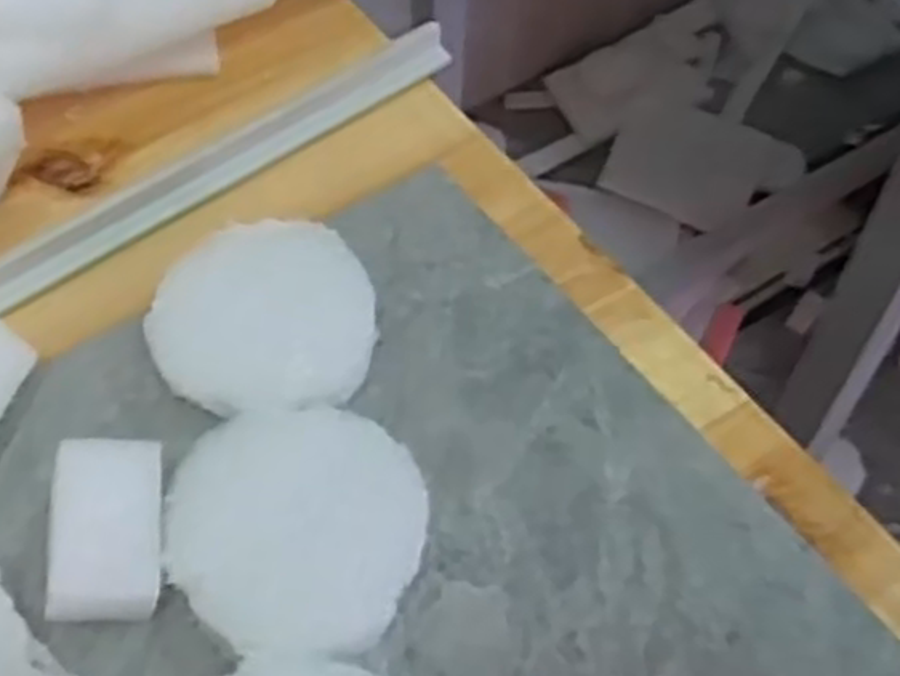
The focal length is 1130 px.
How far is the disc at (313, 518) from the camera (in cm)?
34.8
